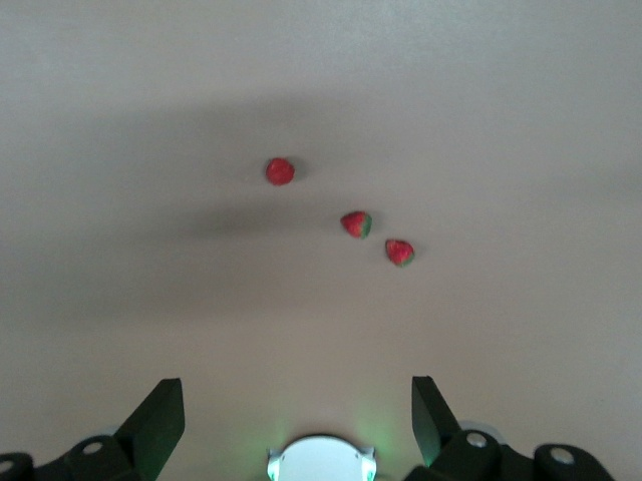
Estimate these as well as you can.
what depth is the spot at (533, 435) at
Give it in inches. The camera is separated from the spot at (533, 435) by 25.3 in.
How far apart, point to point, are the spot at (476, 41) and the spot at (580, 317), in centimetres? In the real scene, the spot at (476, 41) and the spot at (580, 317) are separated by 39.6 cm, point to point.
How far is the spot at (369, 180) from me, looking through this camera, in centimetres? The spot at (369, 180) is at a depth of 45.8 cm.
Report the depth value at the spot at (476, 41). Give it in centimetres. Measured from the camera, the spot at (476, 41) is 38.9 cm away.
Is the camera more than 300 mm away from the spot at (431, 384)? No
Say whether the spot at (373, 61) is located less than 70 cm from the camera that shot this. Yes
